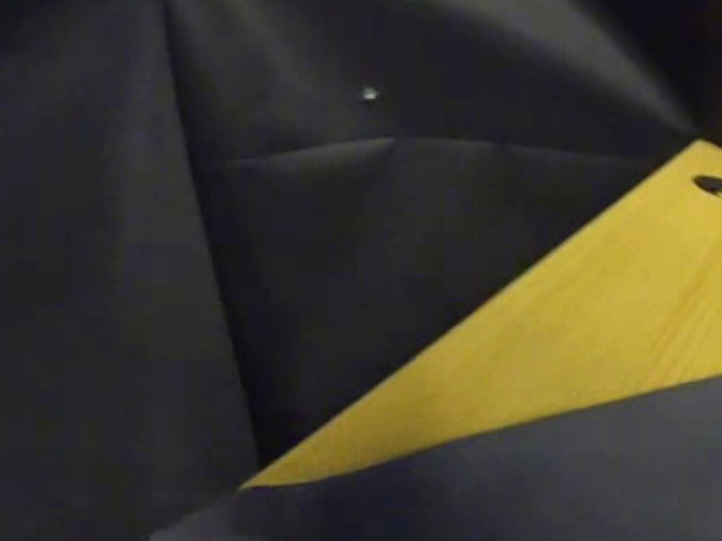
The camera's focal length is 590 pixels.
Between point (598, 421) and point (704, 88), which is further from where the shot was taken?
point (704, 88)

what depth is point (24, 487) at
Use inches. Roughly is fine. Just the number.
16

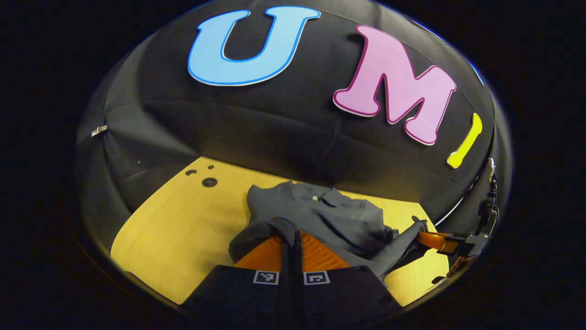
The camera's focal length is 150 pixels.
Between point (344, 172) and point (203, 213), which is further from where the shot was taken?
point (344, 172)

what depth is point (331, 114) at
Use inches. Roughly is fine. Just the number.
12

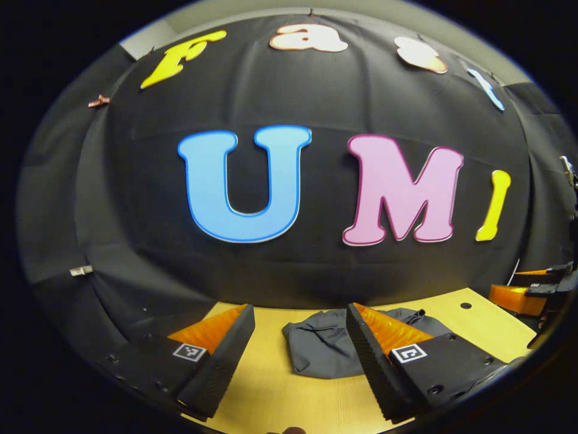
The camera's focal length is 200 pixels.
Between point (425, 291) and point (361, 238), which is further from where the shot was taken?
point (425, 291)

what depth is point (412, 295) at
Use inches. Roughly is fine. Just the number.
22

